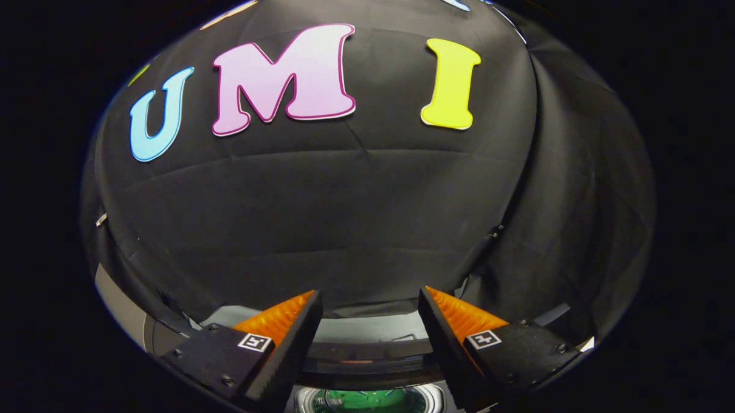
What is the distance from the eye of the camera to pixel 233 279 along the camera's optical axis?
614mm

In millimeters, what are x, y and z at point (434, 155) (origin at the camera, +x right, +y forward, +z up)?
(171, 474, 150)

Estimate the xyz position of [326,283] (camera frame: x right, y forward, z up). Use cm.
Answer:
(-15.0, 66.6, -32.2)

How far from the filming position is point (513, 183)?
535mm

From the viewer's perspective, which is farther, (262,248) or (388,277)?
(388,277)

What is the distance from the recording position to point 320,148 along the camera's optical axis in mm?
433

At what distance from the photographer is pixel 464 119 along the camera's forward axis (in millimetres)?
425

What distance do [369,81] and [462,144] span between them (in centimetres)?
29.5

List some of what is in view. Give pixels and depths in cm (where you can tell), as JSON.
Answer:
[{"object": "black cloth wall", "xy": [354, 220], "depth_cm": 54.3}, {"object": "washing machine", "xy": [366, 354]}]

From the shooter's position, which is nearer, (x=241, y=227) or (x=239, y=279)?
(x=241, y=227)

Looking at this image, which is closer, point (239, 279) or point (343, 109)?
point (343, 109)

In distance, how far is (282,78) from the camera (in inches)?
12.65

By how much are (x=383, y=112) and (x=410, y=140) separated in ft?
0.33

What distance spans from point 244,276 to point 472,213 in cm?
84.9

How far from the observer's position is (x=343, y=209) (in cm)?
52.2

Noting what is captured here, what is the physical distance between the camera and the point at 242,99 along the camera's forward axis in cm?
32.8

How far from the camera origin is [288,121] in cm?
38.5

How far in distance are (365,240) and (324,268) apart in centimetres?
18.3
